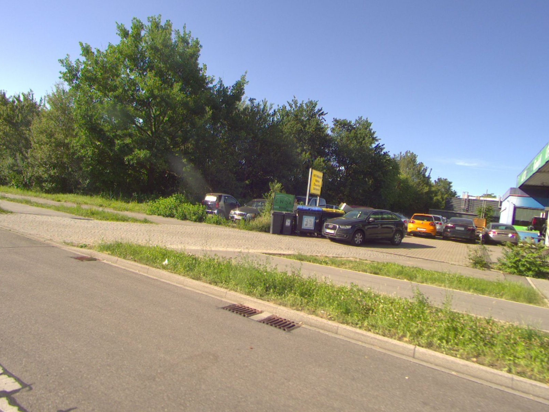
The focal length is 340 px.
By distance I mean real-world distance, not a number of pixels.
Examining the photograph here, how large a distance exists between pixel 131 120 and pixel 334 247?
50.2ft

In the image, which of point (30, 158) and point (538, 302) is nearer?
point (538, 302)

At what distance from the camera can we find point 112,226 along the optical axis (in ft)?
41.9

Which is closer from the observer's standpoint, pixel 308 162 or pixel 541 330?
pixel 541 330

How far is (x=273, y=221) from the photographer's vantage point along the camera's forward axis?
1603cm

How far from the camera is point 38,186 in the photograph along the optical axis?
23.5 metres

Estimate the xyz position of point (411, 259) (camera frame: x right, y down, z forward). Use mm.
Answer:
(5030, 1883, 12564)

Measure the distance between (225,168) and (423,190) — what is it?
1477 inches

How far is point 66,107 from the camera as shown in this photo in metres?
23.2

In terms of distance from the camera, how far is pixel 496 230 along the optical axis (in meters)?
21.8

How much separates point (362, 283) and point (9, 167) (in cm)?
2711

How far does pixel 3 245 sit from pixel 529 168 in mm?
28032

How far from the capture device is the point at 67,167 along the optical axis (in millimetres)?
23583

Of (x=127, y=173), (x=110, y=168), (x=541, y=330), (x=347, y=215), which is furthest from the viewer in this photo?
(x=127, y=173)

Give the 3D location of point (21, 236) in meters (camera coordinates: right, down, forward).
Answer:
(-7.01, 0.81, 9.12)

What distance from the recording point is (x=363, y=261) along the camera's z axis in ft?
37.0

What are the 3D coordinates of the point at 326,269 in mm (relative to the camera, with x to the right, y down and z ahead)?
(1347, 1611, 8876)

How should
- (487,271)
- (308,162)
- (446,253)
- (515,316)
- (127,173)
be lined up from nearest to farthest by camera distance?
(515,316) → (487,271) → (446,253) → (127,173) → (308,162)

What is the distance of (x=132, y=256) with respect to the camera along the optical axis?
25.5 ft

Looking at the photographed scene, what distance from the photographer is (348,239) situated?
573 inches

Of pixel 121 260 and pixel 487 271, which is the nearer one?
pixel 121 260

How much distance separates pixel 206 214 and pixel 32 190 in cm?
1471

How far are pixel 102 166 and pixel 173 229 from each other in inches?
499
